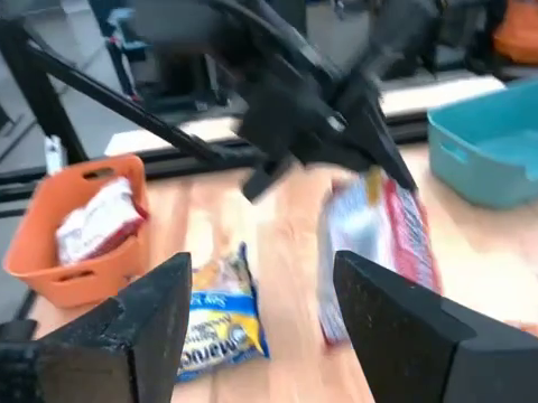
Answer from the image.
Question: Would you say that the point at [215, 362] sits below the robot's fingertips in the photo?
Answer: yes

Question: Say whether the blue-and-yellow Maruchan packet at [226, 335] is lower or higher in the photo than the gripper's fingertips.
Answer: lower

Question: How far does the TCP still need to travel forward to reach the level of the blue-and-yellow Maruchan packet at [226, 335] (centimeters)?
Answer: around 16.7 cm

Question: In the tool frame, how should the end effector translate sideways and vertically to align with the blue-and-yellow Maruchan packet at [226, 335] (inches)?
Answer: left: 0.4 in; down: 6.7 in

